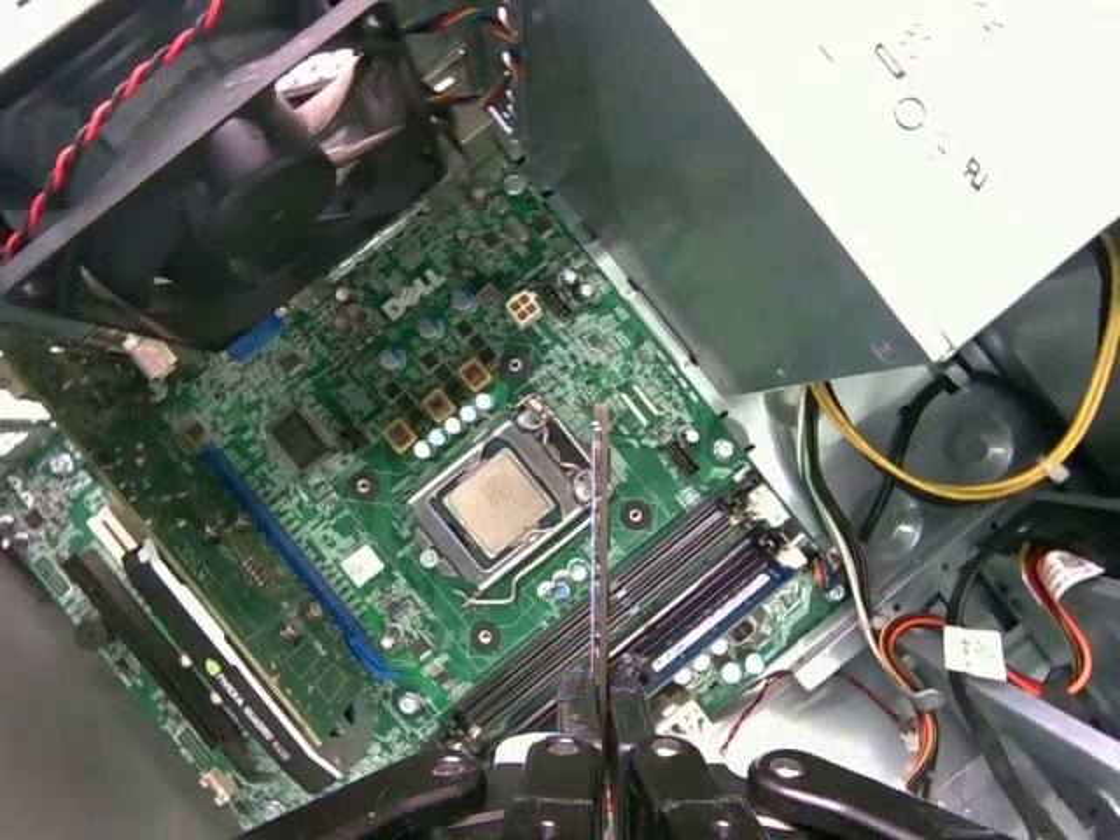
### Width across the CPU socket at (508, 503), please.
6.8cm.

